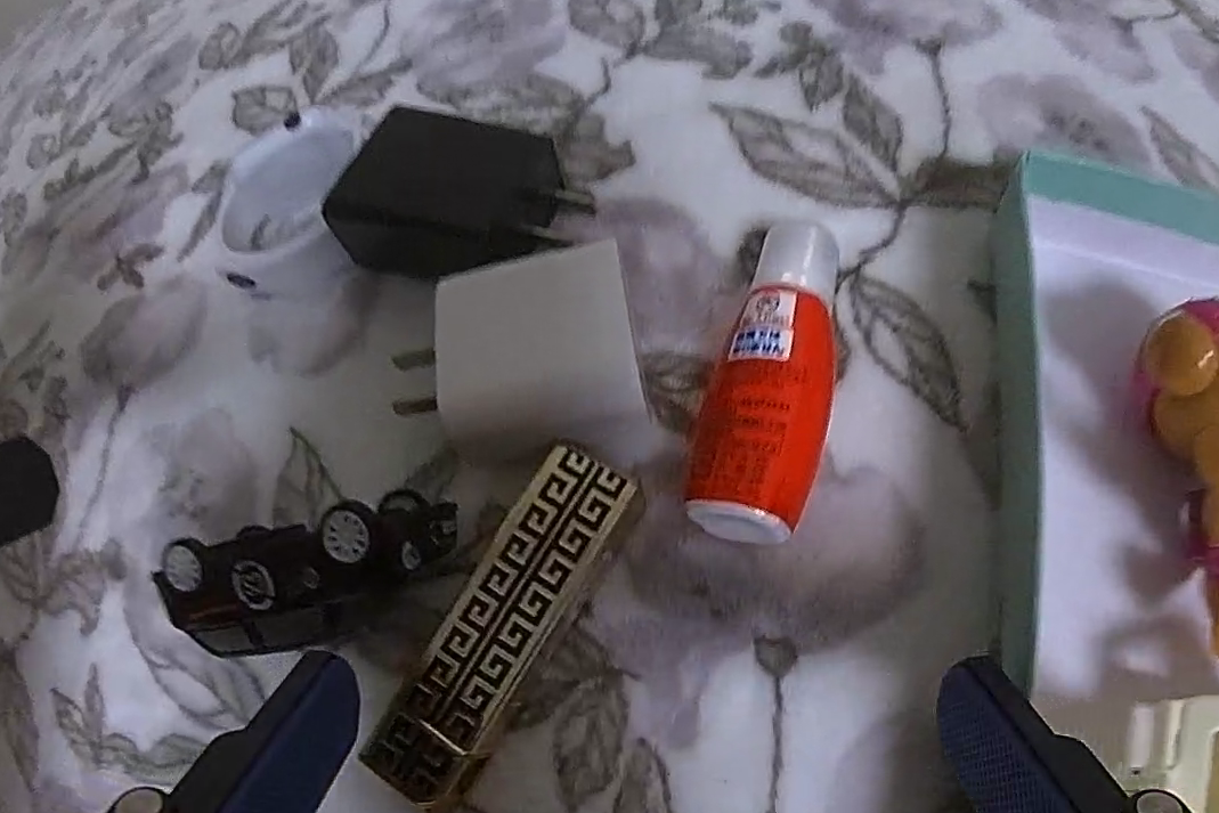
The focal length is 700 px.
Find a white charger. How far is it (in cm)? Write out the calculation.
Location: (530, 356)
Edges: (435, 377), (633, 340)
Size in pixels = √((633 - 435)² + (377 - 340)²) = 201 px
Real size ≈ 4.2 cm
Distance = focal length · real size / size in pixels = 700 · 4.2 / 201 = 14.6 cm
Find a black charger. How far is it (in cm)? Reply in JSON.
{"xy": [443, 196], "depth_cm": 15.8}
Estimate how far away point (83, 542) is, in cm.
16.8
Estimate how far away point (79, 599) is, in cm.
16.1
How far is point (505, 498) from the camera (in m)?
0.157
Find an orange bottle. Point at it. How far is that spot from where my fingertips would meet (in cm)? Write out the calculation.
Where the fingertips would meet: pixel (649, 646), depth ≈ 12.9 cm
Orange bottle: pixel (758, 438), depth ≈ 13.3 cm
Ahead = object depth - fingertip depth = 13.3 - 12.9 = 0.4 cm
Right of the fingertips ≈ 2.1 cm
Down from the fingertips ≈ -3.9 cm
Total distance = √(ahead² + right² + down²) = √(0.4² + 2.1² + (-3.9)²) = 4.4 cm
